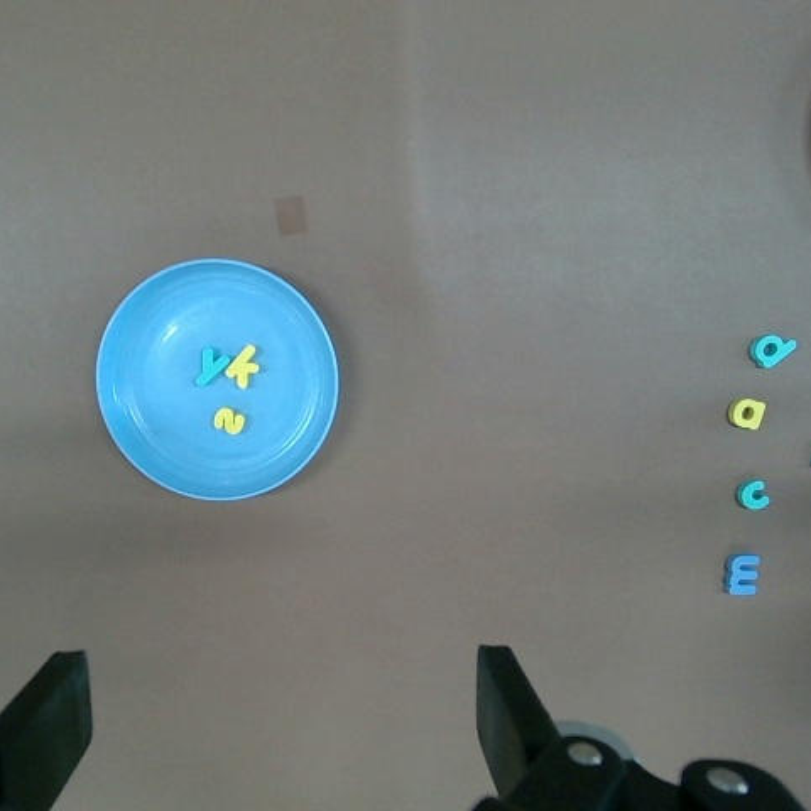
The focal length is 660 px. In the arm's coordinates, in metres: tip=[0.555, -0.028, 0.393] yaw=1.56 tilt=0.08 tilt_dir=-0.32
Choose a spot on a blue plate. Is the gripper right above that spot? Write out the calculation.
Blue plate: pixel (146, 424)
Spot straight below the gripper: (326, 413)
Error right in the picture ≈ -0.154 m
Error up in the picture ≈ -0.009 m
Picture right, in the arm's axes = (cos(yaw), sin(yaw)) = (cos(1.56), sin(1.56)) = (0.011, 1.000)
Picture up, in the arm's axes = (-sin(yaw), cos(yaw)) = (-1.000, 0.011)
Move = error right × picture right + error up × picture up = -0.154 × (0.011, 1.000) + (-0.009) × (-1.000, 0.011) = (0.007, -0.154) m
Goal = tip + move = (0.555, -0.028) + (0.007, -0.154) = (0.562, -0.182) m
Distance to move = √(0.007² + (-0.154)²) = 0.154 m
Lined up (within 0.02 m)? 0.154 ≥ 0.02, so no
